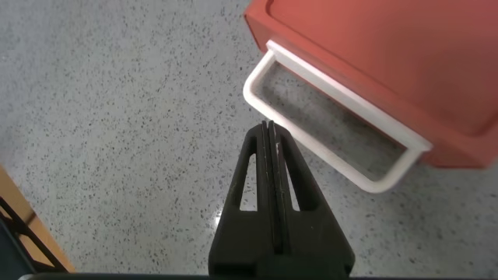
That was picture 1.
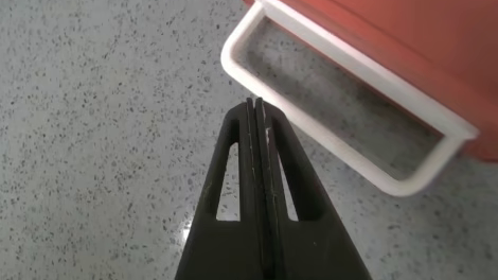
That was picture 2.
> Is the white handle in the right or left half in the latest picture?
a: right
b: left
a
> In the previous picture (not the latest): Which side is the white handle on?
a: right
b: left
a
